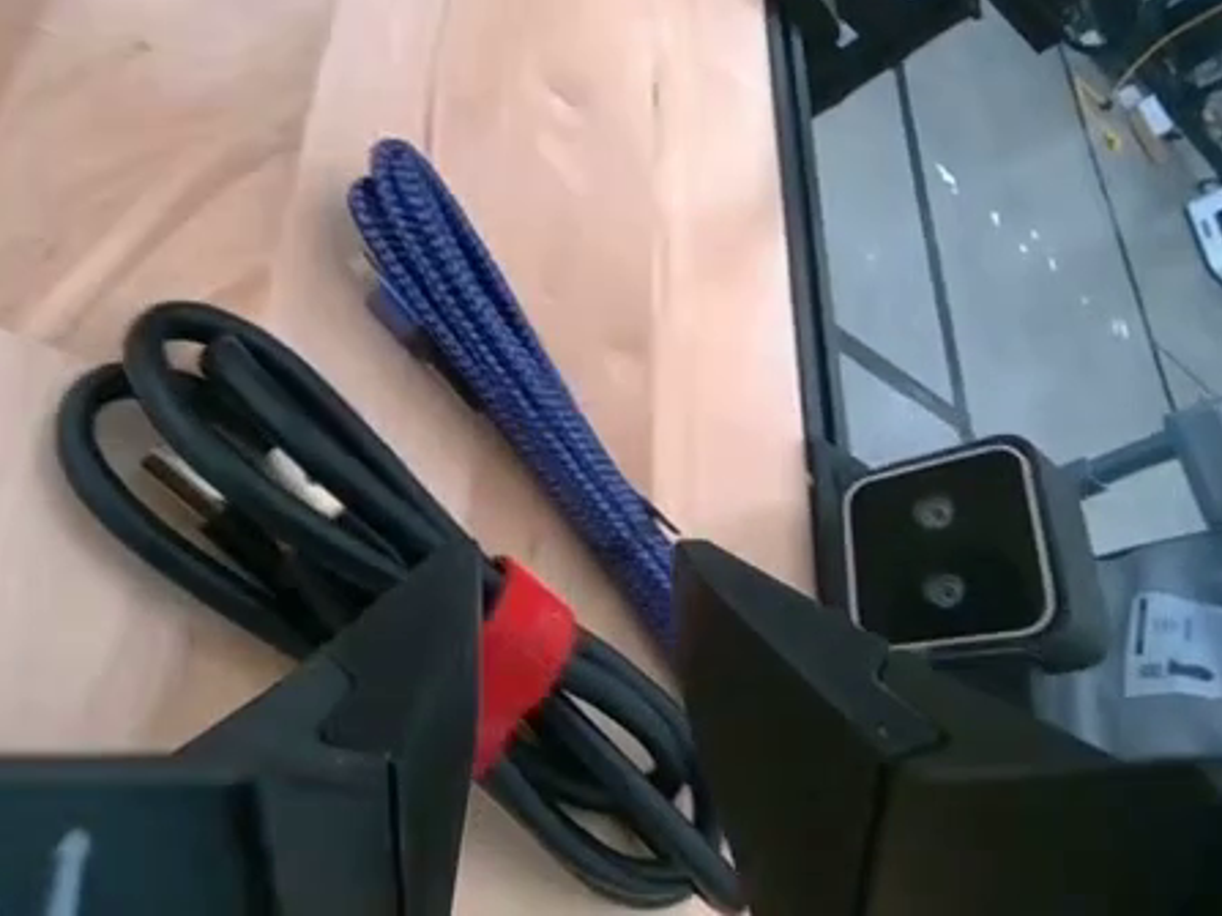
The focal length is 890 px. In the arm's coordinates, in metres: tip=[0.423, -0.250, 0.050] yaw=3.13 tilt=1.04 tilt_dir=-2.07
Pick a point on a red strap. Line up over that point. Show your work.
Red strap: at (518, 657)
Spot straight below the gripper: (384, 666)
Error right in the picture ≈ 0.007 m
Error up in the picture ≈ -0.003 m
Picture right, in the arm's axes = (cos(yaw), sin(yaw)) = (cos(3.13), sin(3.13)) = (-1.000, 0.012)
Picture up, in the arm's axes = (-sin(yaw), cos(yaw)) = (-0.012, -1.000)
Move = error right × picture right + error up × picture up = 0.007 × (-1.000, 0.012) + (-0.003) × (-0.012, -1.000) = (-0.007, 0.003) m
New position = tip + move = (0.423, -0.250) + (-0.007, 0.003) = (0.416, -0.247) m
Distance to move = √((-0.007)² + 0.003²) = 0.008 m
Lined up already (within 0.02 m)? 0.008 < 0.02, so yes
